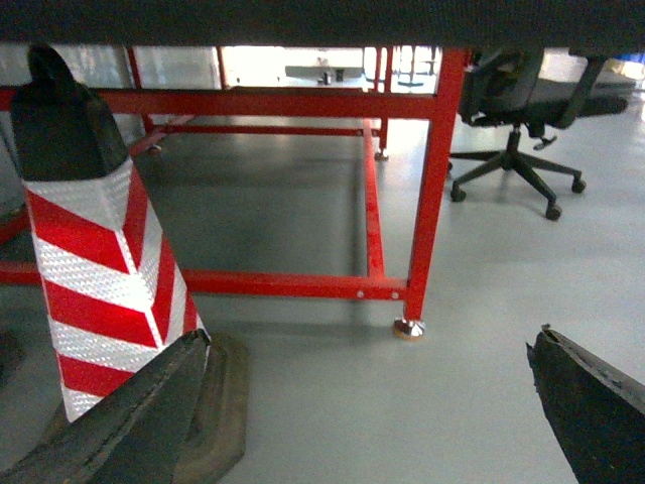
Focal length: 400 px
**Question:** How far would I have to move to get from point x=202, y=16 to point x=588, y=364 in a straight line (centimetres)?
**Answer:** 18.1

**Question:** Which is closest to the camera between point x=547, y=41 and point x=588, y=364?
**Answer:** point x=588, y=364

**Question:** need distance point x=56, y=85 to point x=105, y=434
Answer in centimetres.
**Answer:** 56.2

**Question:** How do point x=227, y=452 and point x=351, y=301 compare, which is closer to the camera?
**Answer:** point x=227, y=452

**Question:** Work out whether point x=202, y=16 or point x=56, y=85 is the more distant one.
**Answer:** point x=56, y=85

**Question:** How far does the camera sit from point x=105, y=434 (centimetres)?
**Answer:** 6.8

**Question:** Quick check: how far is point x=547, y=41 from point x=227, y=452 (centimetres)?
**Answer:** 75.7

